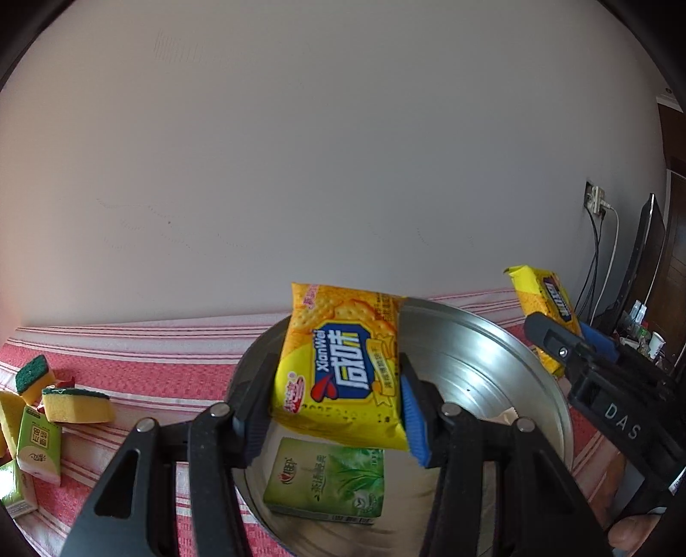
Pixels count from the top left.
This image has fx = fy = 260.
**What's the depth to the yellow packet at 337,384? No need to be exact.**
Around 8 cm

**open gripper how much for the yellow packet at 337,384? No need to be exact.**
Around 4 cm

